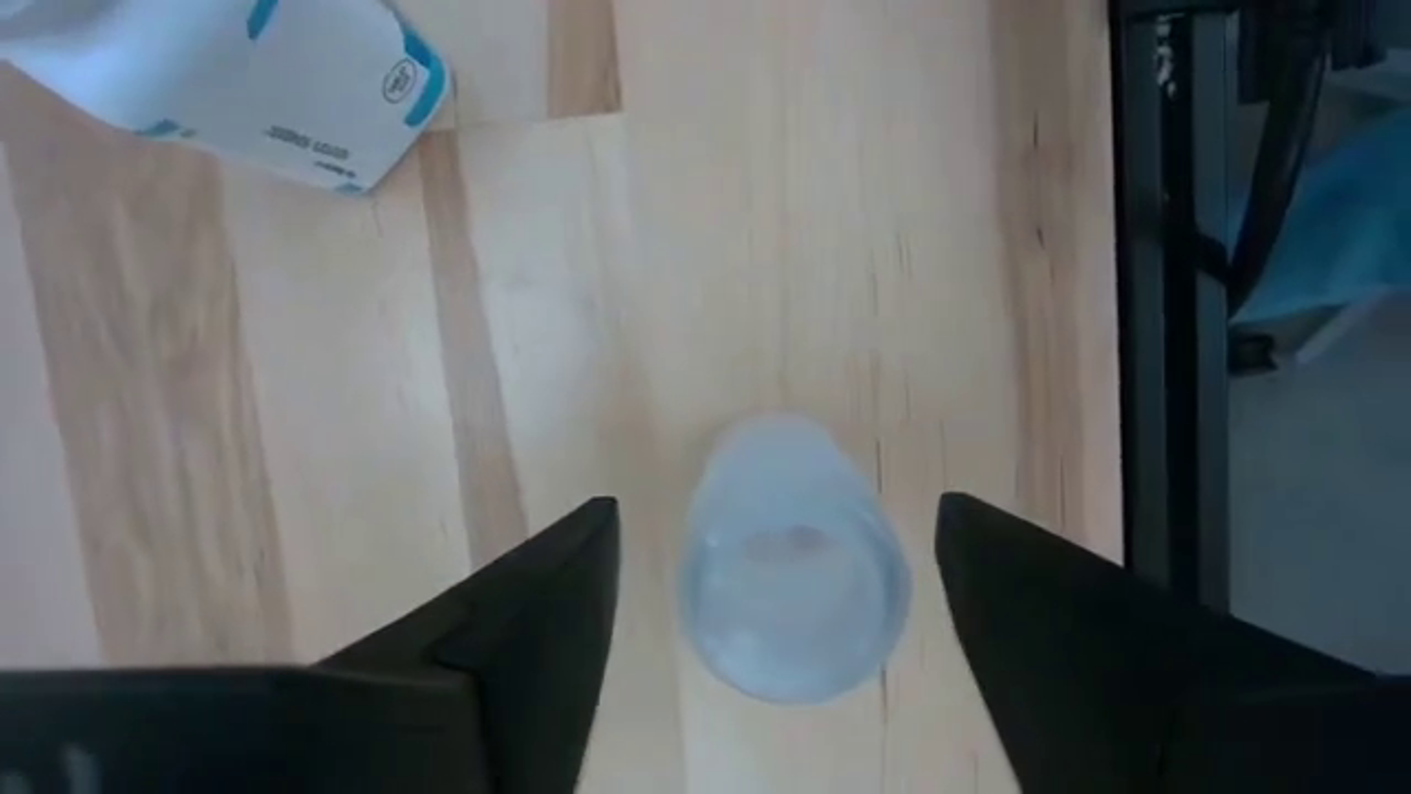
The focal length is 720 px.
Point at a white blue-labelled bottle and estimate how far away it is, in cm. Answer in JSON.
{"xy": [265, 89], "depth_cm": 10.3}
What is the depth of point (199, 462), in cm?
16.0
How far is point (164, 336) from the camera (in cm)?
15.7
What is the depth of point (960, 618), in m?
0.099
